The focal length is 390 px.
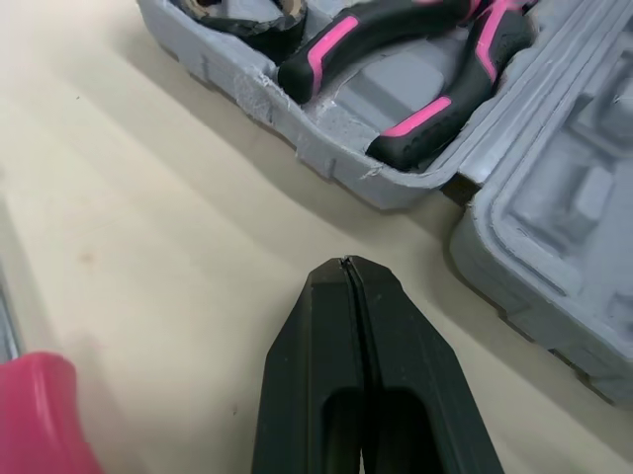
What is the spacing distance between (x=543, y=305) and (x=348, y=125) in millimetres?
76

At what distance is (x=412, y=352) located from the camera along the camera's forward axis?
6.1 centimetres

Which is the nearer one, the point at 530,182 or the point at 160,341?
the point at 160,341

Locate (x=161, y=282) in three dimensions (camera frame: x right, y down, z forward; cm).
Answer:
(-4.3, 1.3, 10.9)

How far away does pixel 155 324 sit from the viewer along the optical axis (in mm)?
104

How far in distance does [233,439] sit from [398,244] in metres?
0.069

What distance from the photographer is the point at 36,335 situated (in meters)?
0.098

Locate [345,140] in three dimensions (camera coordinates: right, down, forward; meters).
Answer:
(0.010, -0.030, 0.122)

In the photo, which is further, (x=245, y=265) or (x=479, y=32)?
(x=479, y=32)

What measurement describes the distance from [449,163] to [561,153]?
57 mm

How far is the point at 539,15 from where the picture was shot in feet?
0.496

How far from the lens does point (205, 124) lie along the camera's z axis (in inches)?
5.30

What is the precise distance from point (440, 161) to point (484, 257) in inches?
1.18

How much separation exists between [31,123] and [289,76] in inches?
3.37

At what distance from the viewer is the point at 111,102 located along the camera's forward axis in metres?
0.134

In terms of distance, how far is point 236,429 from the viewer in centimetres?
9.4

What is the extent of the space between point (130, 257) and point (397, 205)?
7.7cm

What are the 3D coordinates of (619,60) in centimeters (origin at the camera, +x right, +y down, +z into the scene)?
(12.4, -7.2, 15.5)

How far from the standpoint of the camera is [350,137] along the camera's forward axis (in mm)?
123

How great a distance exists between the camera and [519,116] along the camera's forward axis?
0.120 metres

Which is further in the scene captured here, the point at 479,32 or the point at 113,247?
the point at 479,32
